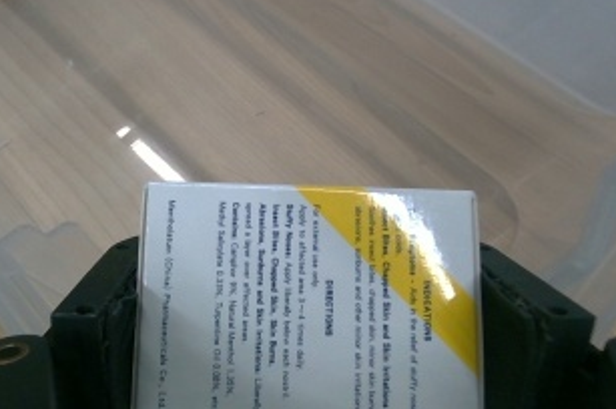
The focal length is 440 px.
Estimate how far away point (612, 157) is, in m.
0.216
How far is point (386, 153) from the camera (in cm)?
21.6
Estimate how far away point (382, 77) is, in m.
0.235
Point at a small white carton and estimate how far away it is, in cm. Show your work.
Location: (310, 329)
Endpoints: (142, 308), (479, 317)
Apparent size = sqrt((479 - 142)**2 + (317 - 308)**2) = 337 px
Physical size ~ 5.8 cm
Distance from the camera = focal length * physical size / apparent size = 440 * 5.8 / 337 = 7.6 cm
